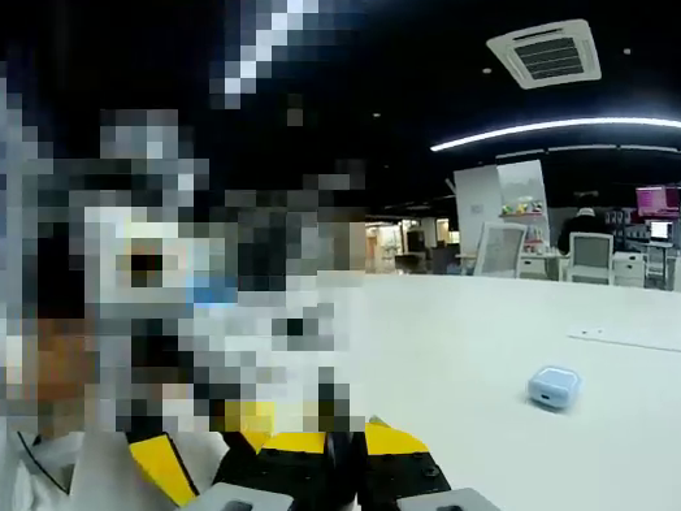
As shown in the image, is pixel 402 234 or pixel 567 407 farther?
pixel 402 234

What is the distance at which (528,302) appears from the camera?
1.711 ft

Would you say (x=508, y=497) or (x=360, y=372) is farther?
(x=360, y=372)

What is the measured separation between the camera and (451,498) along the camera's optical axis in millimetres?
44

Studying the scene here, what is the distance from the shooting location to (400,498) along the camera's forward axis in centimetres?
4.7

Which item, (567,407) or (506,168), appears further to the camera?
(506,168)

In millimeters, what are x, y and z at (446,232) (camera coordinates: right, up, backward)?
(2163, 524, -5349)

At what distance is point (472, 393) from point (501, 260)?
1.540 metres

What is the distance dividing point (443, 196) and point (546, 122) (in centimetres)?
293.3

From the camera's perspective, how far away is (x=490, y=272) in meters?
1.470

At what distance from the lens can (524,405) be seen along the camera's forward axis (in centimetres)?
17.2

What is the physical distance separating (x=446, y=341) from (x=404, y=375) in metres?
0.118

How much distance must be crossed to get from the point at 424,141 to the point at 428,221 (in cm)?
193.1

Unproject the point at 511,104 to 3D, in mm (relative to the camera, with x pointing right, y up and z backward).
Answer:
(1987, 1904, -2461)

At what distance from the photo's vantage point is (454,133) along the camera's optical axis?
11.531 feet

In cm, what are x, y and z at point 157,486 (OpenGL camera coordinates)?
(-7.6, -8.8, -6.1)

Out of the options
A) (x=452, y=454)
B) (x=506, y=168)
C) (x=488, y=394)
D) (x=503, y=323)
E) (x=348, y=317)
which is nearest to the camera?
(x=452, y=454)

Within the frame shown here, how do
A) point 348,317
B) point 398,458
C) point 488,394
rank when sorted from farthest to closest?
point 348,317
point 488,394
point 398,458

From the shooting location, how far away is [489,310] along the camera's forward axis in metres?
0.500

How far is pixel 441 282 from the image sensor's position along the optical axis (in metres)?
0.943

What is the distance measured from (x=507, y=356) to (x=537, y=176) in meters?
3.955

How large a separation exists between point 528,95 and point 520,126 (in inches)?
29.19

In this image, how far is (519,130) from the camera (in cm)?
290.0
